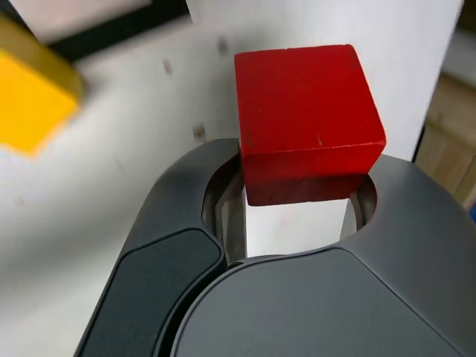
| the red cube seen at (309, 120) width (real) | 0.039 meters |
| distance camera to the red cube seen at (309, 120) | 0.082 meters |
